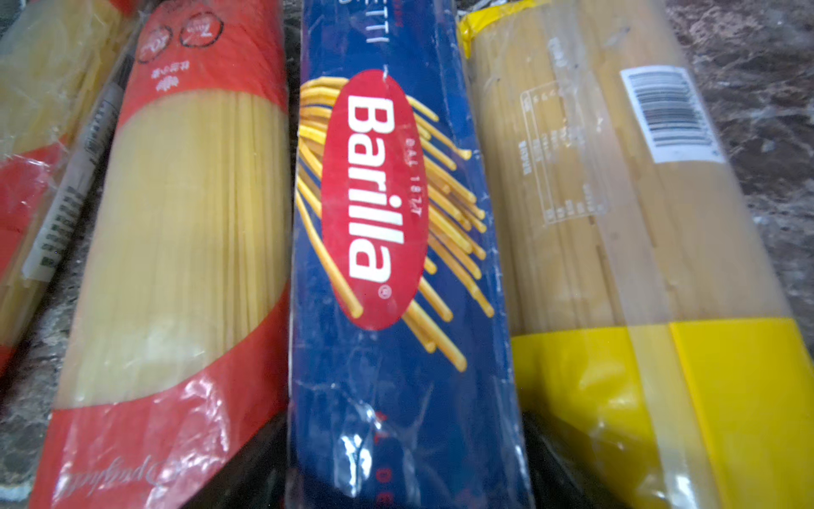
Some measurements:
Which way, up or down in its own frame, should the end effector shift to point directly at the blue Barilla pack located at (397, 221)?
up
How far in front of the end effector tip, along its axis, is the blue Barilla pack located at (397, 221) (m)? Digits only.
0.014
